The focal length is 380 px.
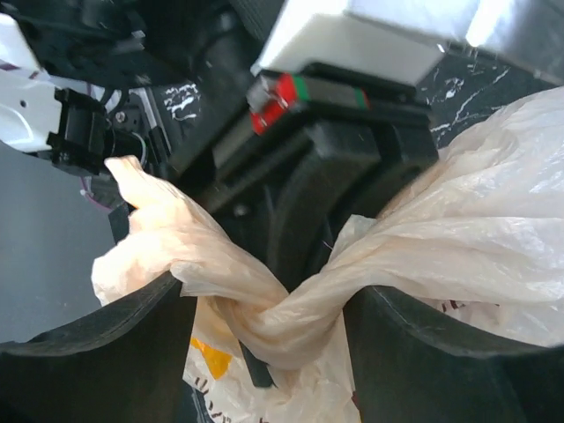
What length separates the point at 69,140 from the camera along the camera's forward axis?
1.281ft

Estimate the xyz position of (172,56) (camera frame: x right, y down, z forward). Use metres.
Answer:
(-0.051, -0.071, 0.175)

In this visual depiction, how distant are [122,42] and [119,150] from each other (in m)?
0.319

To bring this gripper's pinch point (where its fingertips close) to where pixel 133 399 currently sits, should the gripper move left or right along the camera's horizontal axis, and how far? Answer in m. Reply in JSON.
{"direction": "left", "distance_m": 0.026}

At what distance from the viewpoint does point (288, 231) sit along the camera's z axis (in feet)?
0.416

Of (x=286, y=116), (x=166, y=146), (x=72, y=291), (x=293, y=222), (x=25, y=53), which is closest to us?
(x=286, y=116)

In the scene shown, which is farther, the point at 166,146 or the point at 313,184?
the point at 166,146

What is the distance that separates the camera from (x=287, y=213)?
0.121 metres

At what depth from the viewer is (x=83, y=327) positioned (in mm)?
79

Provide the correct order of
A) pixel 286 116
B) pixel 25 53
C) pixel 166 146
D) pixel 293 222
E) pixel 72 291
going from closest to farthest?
pixel 286 116 → pixel 293 222 → pixel 25 53 → pixel 166 146 → pixel 72 291

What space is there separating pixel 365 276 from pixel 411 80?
0.215ft

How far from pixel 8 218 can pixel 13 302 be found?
5.91 inches

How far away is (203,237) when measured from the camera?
0.446 feet

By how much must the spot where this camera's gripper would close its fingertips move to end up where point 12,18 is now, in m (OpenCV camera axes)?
(-0.112, -0.105, 0.015)

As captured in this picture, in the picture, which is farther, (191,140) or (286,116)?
(191,140)

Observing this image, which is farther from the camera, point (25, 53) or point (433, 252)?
point (25, 53)

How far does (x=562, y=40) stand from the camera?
7.2cm

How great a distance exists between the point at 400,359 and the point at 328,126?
0.060 m

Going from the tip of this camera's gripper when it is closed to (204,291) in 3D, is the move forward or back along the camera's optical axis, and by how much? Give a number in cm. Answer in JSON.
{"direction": "back", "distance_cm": 2.0}

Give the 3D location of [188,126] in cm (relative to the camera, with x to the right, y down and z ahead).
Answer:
(-12.1, -10.9, 48.9)

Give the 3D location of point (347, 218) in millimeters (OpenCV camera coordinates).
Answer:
(23, 3, 138)

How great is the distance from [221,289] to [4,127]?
13.30 inches

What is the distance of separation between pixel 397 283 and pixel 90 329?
0.083 metres

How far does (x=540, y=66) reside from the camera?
2.91 inches

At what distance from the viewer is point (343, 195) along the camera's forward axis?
0.123 m

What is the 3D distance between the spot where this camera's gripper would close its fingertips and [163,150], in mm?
399

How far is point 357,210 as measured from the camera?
0.137 meters
